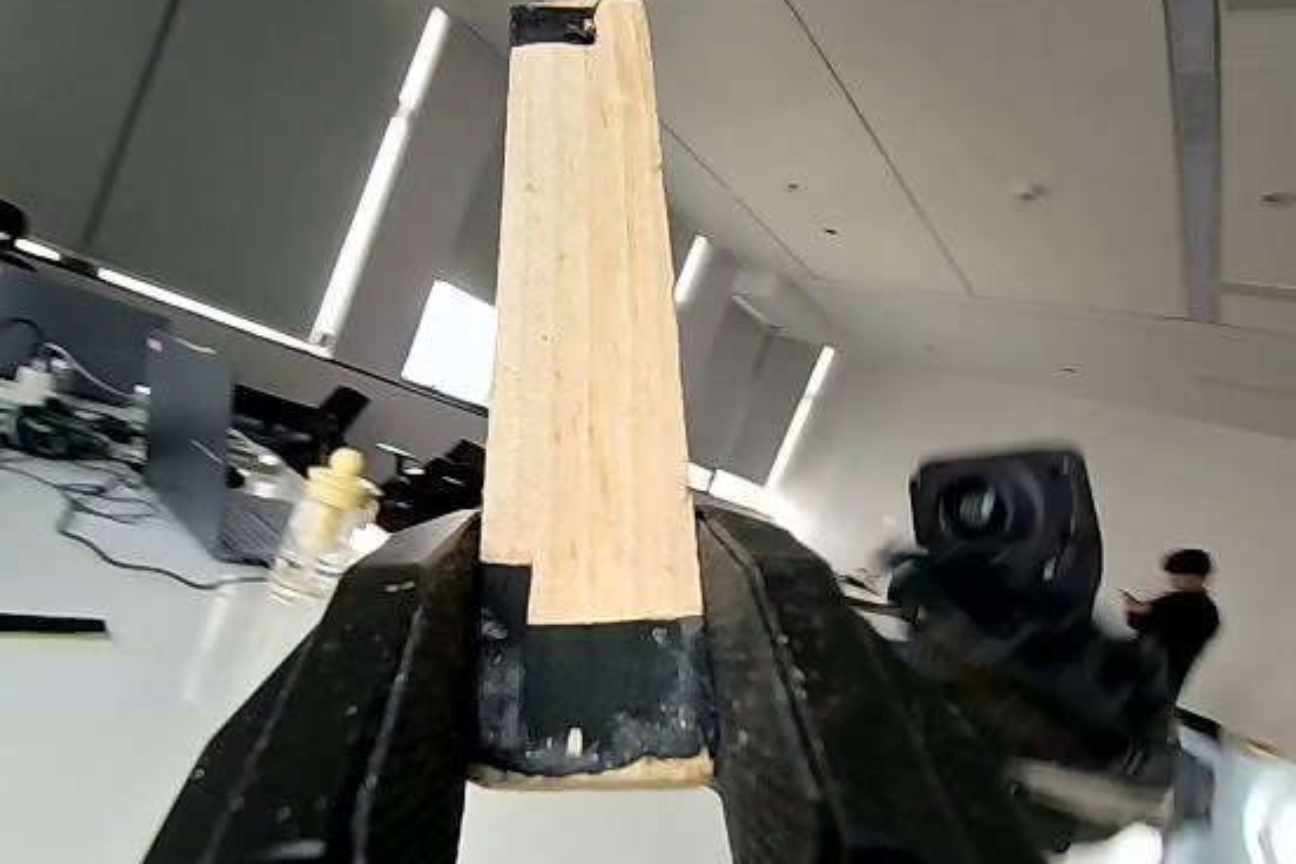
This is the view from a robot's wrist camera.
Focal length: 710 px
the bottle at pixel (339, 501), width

A gripper closing on the bottle at pixel (339, 501) needs an opening of about 70 millimetres.

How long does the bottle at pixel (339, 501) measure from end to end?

In the real world, the longest dimension of the bottle at pixel (339, 501) is about 176 millimetres.

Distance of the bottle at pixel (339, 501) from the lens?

The distance between the lens and the bottle at pixel (339, 501) is 804 millimetres.

